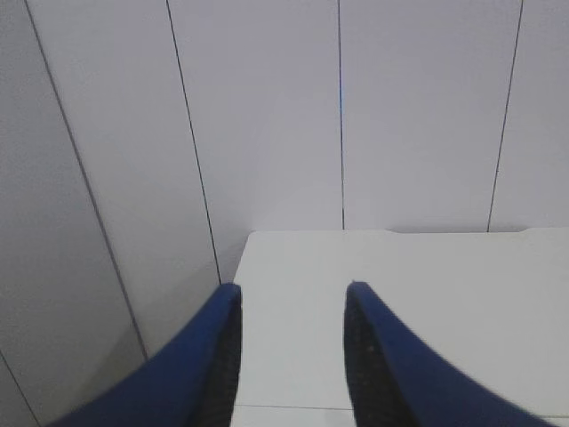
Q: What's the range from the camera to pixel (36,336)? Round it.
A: about 115 centimetres
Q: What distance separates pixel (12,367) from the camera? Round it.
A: about 108 centimetres
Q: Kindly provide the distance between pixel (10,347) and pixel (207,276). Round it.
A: about 56 centimetres
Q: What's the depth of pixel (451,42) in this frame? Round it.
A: about 103 centimetres
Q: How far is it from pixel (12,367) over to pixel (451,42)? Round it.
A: about 132 centimetres
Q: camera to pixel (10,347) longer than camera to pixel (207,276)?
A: no
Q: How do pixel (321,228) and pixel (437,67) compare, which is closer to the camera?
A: pixel (437,67)
